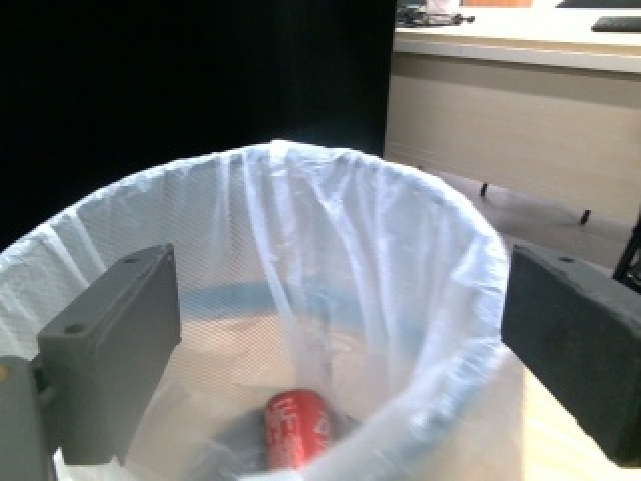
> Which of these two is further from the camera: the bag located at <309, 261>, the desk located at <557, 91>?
desk
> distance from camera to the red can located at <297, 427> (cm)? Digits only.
35.6
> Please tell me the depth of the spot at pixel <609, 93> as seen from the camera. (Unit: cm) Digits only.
126.5
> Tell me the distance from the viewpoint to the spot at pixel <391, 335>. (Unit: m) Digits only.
0.289
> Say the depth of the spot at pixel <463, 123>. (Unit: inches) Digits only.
62.9
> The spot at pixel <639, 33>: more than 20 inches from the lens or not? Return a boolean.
true
